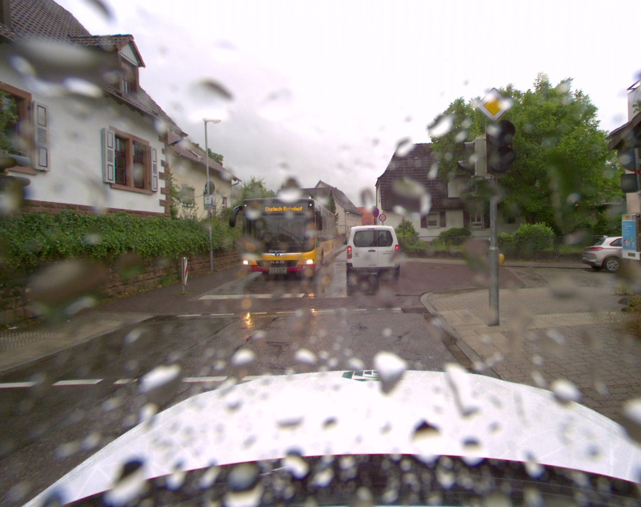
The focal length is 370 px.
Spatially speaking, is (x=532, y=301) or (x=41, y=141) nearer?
(x=532, y=301)

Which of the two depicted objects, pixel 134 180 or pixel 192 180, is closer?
pixel 134 180

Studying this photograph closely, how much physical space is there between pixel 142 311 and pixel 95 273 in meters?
1.89

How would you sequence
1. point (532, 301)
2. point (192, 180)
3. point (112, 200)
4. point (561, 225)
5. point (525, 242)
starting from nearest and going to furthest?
point (532, 301)
point (112, 200)
point (525, 242)
point (192, 180)
point (561, 225)

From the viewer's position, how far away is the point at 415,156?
3209 cm

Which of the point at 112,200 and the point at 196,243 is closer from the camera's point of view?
the point at 112,200

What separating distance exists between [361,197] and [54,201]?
871 cm

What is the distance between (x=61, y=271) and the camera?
867 centimetres

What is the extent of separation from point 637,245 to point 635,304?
2.75ft

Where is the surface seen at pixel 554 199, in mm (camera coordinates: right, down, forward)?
(15946, -3585, 22686)

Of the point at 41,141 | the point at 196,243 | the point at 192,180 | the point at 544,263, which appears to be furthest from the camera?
the point at 192,180

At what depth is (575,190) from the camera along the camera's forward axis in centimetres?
2192

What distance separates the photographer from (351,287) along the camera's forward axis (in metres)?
11.1

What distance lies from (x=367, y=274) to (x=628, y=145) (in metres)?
7.81

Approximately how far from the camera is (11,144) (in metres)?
7.35

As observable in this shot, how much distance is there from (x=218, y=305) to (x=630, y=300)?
8.05 m

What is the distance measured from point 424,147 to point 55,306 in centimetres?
817

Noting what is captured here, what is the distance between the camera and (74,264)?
9067mm

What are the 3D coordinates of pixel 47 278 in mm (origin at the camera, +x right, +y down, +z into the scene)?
(-5476, 474, 8332)

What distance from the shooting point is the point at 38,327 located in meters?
7.85

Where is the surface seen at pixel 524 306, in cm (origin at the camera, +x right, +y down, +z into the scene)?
(402, 103, 675)

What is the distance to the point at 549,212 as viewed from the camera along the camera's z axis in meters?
22.6

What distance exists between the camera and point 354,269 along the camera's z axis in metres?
11.6
